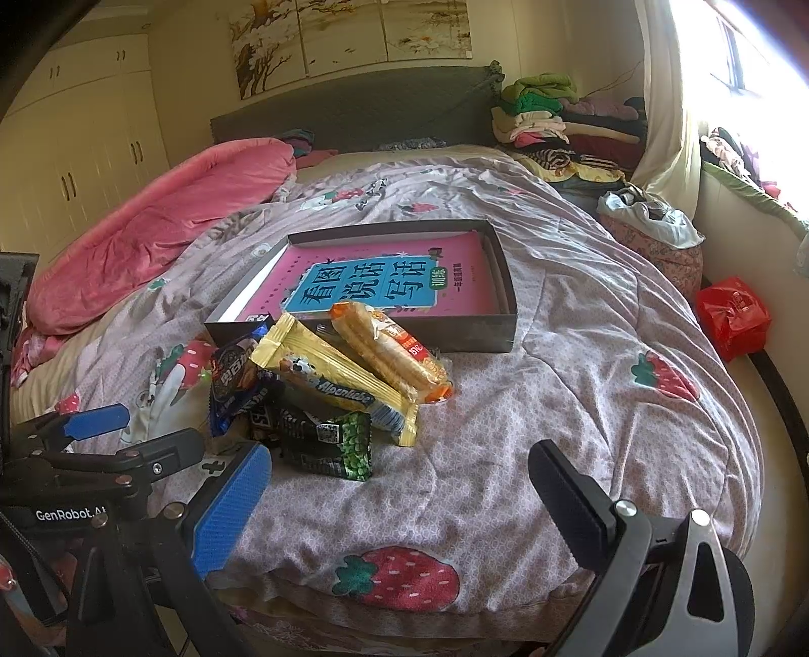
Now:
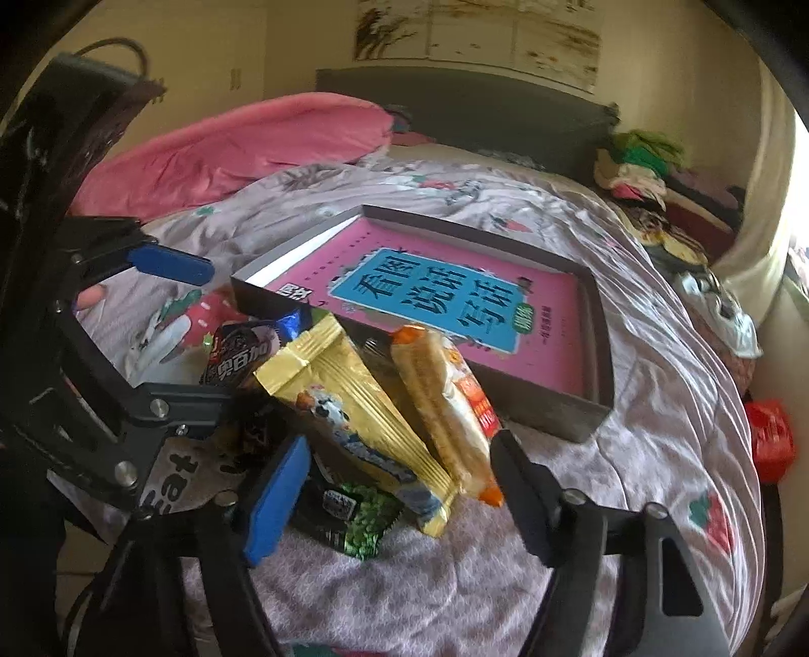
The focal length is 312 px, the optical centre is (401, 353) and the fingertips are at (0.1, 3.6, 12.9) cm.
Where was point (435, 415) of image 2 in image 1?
[373, 354]
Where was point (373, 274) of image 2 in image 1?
[313, 286]
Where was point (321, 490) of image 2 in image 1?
[313, 426]
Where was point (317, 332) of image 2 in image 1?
[280, 324]
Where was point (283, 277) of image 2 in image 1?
[244, 312]
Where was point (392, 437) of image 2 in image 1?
[347, 373]
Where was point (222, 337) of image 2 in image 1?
[217, 358]
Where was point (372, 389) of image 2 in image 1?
[324, 346]
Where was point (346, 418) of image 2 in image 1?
[313, 367]
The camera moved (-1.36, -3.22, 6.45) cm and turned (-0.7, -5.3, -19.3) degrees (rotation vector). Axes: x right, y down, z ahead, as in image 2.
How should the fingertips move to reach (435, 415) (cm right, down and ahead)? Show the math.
In image 1: (373, 354)
Lens distortion: small
Without the rotation = (373, 354) rotated by (0.7, 5.3, 19.3) degrees = (403, 346)
Parallax in y = 346 − 415 = -69 px
Pixels from centre = 346 − 353 = -7 px
Depth = (focal length × move down − pixels from centre × move ahead) / parallax = (312 × (-3.22) − (-7) × 6.45) / (-69) = (-1004.64 − (-45.15)) / (-69) = -959.49 / (-69) = 13.9 cm
Right of the camera = (x − centre x) × depth / focal length = (435 − 401) × 13.9 / 312 = 1.5 cm
Down from the camera = (y − centre y) × depth / focal length = (415 − 353) × 13.9 / 312 = 2.8 cm
From the fingertips = (right, down, depth) − fingertips = (1.5, 2.8, 13.9) − (0.1, 3.6, 12.9) = (1.4, -0.8, 1.0) cm
Would the fingertips close on that exact spot? maybe
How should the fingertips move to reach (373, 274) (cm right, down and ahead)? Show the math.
In image 1: (313, 286)
Lens distortion: too large to triangulate
Depth by eye ≈ 30.1 cm
Right of the camera ≈ -2.7 cm
Down from the camera ≈ -7.8 cm
From the fingertips = (right, down, depth) − fingertips = (-2.7, -7.8, 30.1) − (0.1, 3.6, 12.9) = (-2.8, -11.4, 17.2) cm
Would the fingertips close on that exact spot? no
